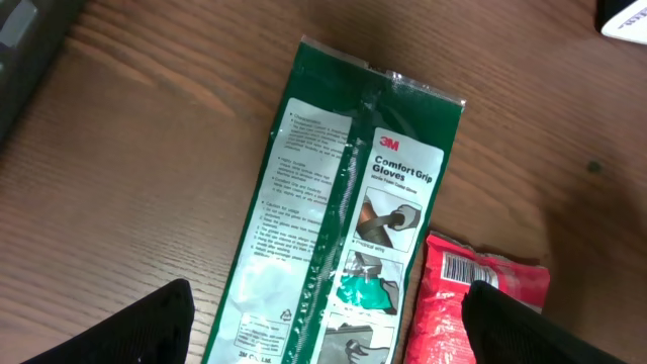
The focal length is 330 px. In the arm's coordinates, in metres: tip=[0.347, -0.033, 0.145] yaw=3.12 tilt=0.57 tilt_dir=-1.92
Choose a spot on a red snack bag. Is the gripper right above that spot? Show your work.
Red snack bag: pixel (455, 267)
Where the gripper would land: (283, 244)
Error right in the image ~ 0.127 m
Error up in the image ~ -0.016 m
Image right, in the arm's axes = (cos(yaw), sin(yaw)) = (cos(3.12), sin(3.12)) = (-1.000, 0.022)
Image up, in the arm's axes = (-sin(yaw), cos(yaw)) = (-0.022, -1.000)
Move = error right * image right + error up * image up = 0.127 * (-1.000, 0.022) + (-0.016) * (-0.022, -1.000) = (-0.127, 0.019) m
Goal = tip + move = (0.347, -0.033) + (-0.127, 0.019) = (0.220, -0.014) m
Length of the move = sqrt((-0.127)**2 + 0.019**2) = 0.128 m
Lined up (within 0.02 m)? 0.128 >= 0.02, so no
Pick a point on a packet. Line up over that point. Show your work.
Packet: pixel (362, 132)
Where the gripper would land: (283, 244)
Error right in the image ~ 0.057 m
Error up in the image ~ 0.084 m
Image right, in the arm's axes = (cos(yaw), sin(yaw)) = (cos(3.12), sin(3.12)) = (-1.000, 0.022)
Image up, in the arm's axes = (-sin(yaw), cos(yaw)) = (-0.022, -1.000)
Move = error right * image right + error up * image up = 0.057 * (-1.000, 0.022) + 0.084 * (-0.022, -1.000) = (-0.059, -0.083) m
Goal = tip + move = (0.347, -0.033) + (-0.059, -0.083) = (0.288, -0.116) m
Length of the move = sqrt((-0.059)**2 + (-0.083)**2) = 0.102 m
Already lined up (within 0.02 m)? 0.102 >= 0.02, so no
